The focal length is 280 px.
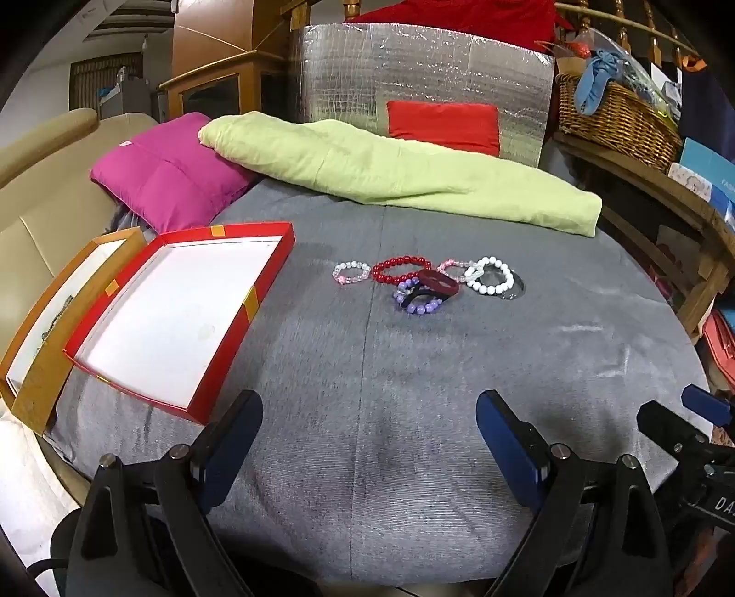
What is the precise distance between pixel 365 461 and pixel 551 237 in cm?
52.8

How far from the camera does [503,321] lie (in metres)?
0.27

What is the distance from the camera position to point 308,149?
0.46 m

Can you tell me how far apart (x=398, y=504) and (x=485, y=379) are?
0.13 meters

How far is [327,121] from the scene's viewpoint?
70.9 cm

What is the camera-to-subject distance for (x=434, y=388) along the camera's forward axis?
22.0 cm

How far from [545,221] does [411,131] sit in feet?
2.05

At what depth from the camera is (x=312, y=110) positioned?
0.88m

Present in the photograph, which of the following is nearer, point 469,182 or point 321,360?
point 321,360

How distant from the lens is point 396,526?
14.8 cm

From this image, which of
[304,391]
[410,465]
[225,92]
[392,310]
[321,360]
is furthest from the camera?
[225,92]

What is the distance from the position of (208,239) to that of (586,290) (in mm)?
580

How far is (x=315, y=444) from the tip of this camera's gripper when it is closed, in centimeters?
8.9

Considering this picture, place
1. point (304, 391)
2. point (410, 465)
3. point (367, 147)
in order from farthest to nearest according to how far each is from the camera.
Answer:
point (367, 147), point (304, 391), point (410, 465)

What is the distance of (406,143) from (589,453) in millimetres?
766

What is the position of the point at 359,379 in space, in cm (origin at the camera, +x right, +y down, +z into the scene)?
(-0.6, 5.2, 22.7)

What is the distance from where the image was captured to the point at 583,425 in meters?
0.18

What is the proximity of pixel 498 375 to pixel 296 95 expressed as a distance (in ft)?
3.80

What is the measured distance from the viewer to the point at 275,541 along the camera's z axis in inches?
5.43

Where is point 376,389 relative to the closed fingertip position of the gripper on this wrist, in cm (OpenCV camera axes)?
(0.8, 2.4, 8.9)

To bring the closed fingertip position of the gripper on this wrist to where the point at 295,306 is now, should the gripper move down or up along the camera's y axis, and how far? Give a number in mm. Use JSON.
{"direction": "up", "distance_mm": 44}

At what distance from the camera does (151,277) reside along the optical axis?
0.33 meters

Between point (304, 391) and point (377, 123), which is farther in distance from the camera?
point (377, 123)

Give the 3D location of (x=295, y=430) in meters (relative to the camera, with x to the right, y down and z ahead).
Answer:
(-0.053, 0.085, 0.194)

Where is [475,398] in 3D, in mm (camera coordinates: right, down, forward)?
(88, 68, 211)

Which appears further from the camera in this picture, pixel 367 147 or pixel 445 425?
pixel 367 147

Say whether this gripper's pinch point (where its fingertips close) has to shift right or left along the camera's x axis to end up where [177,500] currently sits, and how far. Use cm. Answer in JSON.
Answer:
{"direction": "left", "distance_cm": 4.7}
